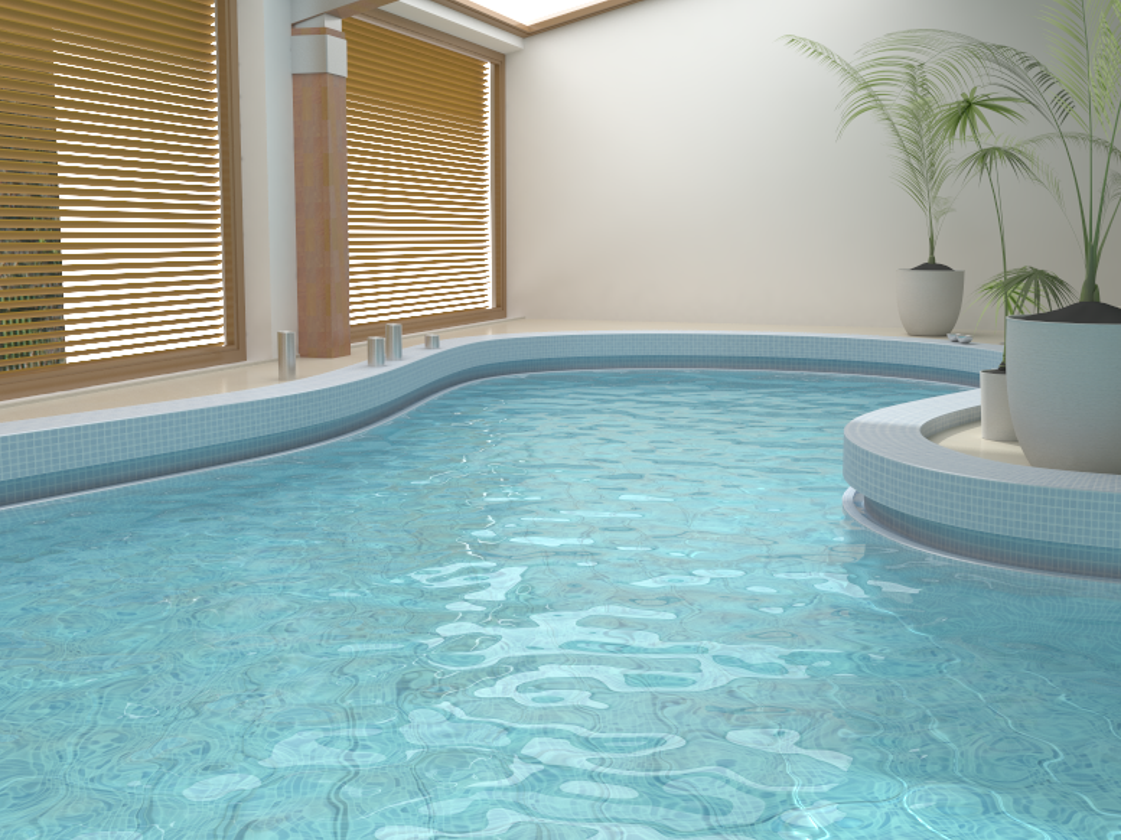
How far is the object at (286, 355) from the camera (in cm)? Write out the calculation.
Endpoints: (286, 330), (287, 380)
Real span ~ 33.0 cm
Span in the image = sqrt((287 - 286)**2 + (380 - 330)**2) = 50 px
Focal length ~ 1280 px
Distance = focal length * real span / span in the image = 1280 * 33.0 / 50 = 844.8 cm
